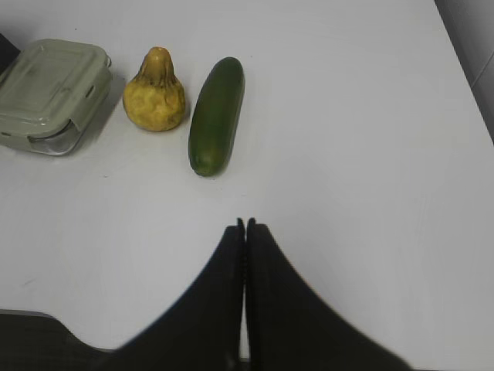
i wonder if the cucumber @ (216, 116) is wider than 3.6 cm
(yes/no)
Yes
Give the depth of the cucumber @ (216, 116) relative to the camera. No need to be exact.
Around 41 cm.
